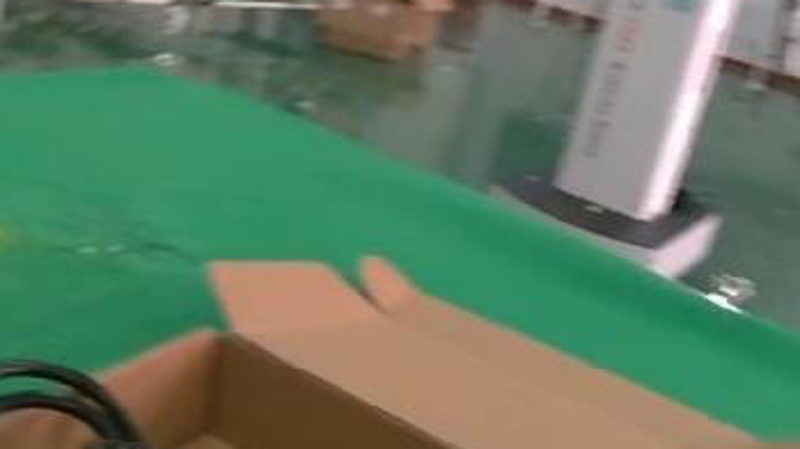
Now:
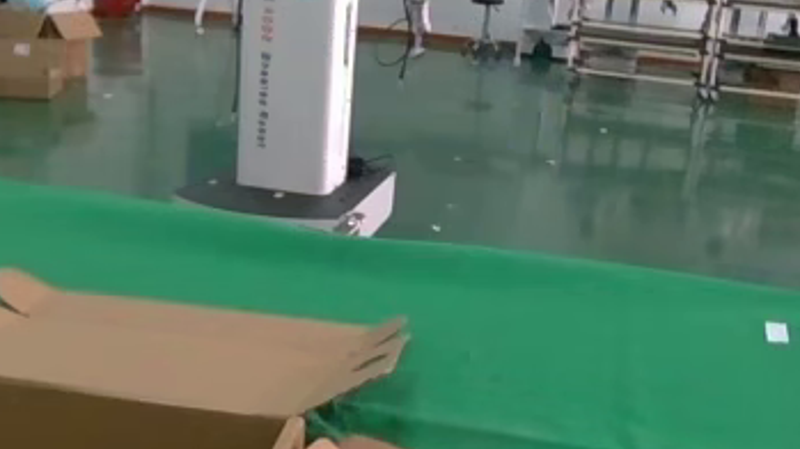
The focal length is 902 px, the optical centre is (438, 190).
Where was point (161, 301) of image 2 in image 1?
[523, 335]
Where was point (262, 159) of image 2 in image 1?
[587, 168]
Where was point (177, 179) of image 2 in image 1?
[484, 163]
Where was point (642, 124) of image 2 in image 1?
out of view
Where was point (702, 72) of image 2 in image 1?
out of view
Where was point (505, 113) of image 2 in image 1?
out of view
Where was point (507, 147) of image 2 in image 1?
out of view
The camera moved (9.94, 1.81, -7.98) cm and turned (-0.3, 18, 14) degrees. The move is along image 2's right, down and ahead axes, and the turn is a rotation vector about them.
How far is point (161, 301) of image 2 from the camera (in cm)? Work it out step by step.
In image 1: (523, 335)
Lens distortion: small
Corrected for the turn = (523, 335) rotated by (0.3, -18, -14) degrees = (272, 342)
Shift in x = 272 − 161 = 111 px
Pixels from centre = 272 − 438 = -166 px
Depth = (focal length × move right − pixels from centre × move ahead) ÷ shift = (902 × 9.94 − (-166) × (-7.98)) ÷ 111 = (8965.88 − 1324.68) ÷ 111 = 7641.2 ÷ 111 = 68.8 cm
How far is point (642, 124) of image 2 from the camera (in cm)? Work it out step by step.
In image 1: out of view, so can't triangulate
Estimated depth ≈ 507.8 cm
